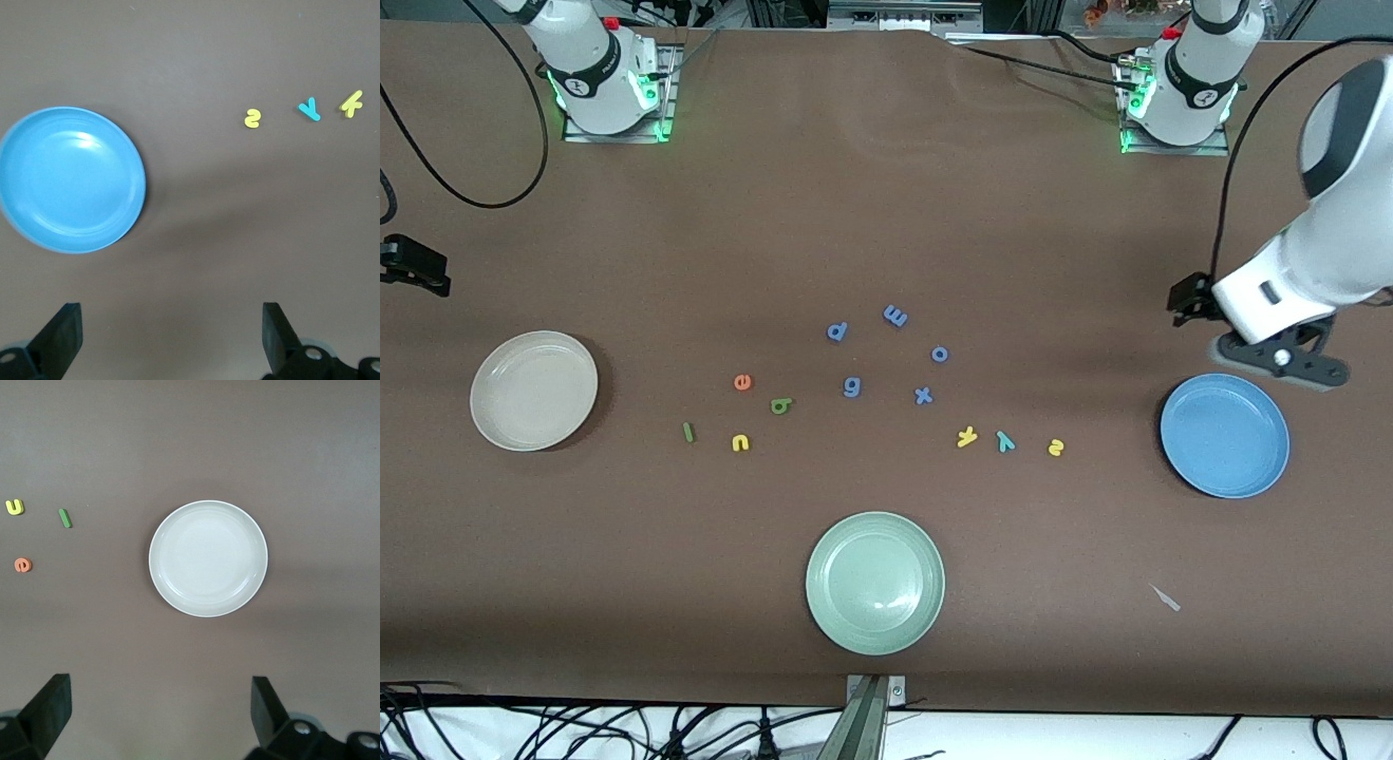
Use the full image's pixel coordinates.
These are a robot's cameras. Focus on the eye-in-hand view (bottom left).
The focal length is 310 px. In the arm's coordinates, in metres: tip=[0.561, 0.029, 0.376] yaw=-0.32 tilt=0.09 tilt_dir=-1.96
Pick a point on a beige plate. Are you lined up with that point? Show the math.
Beige plate: pixel (207, 558)
Spot straight below the gripper: (176, 562)
Offset right in the image ≈ 0.054 m
Offset up in the image ≈ 0.006 m
Image right, in the arm's axes = (cos(yaw), sin(yaw)) = (cos(-0.32), sin(-0.32)) = (0.949, -0.315)
Image up, in the arm's axes = (-sin(yaw), cos(yaw)) = (0.315, 0.949)
Move = offset right × image right + offset up × image up = 0.054 × (0.949, -0.315) + 0.006 × (0.315, 0.949) = (0.053, -0.011) m
Target = tip + move = (0.561, 0.029) + (0.053, -0.011) = (0.614, 0.018) m
Distance to move = √(0.053² + (-0.011)²) = 0.054 m
Lined up (within 0.02 m)? 0.054 ≥ 0.02, so no
